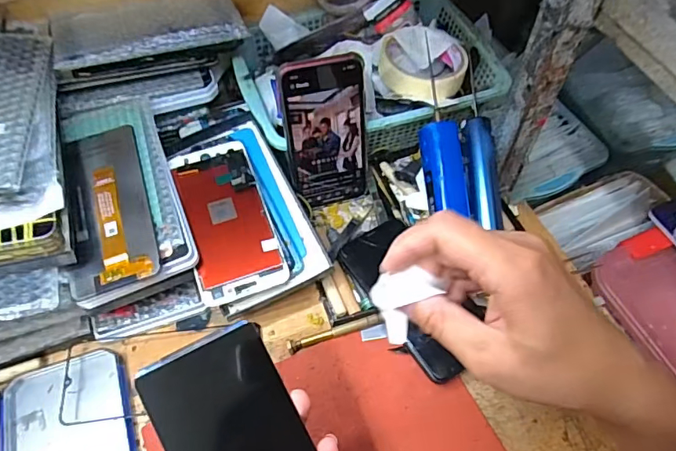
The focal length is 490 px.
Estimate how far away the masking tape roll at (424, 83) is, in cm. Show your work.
Opposite edges: (378, 66), (468, 66)
Real size ≈ 9.4 cm
Size in pixels = 468 - 378 = 90 px
Depth = focal length * real size / size in pixels = 490 * 9.4 / 90 = 51.2 cm
